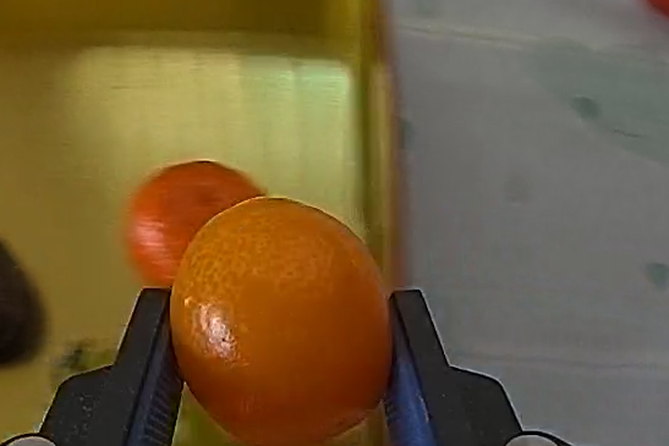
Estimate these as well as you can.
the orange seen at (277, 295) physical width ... 1.2 inches
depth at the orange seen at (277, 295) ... 4.1 inches
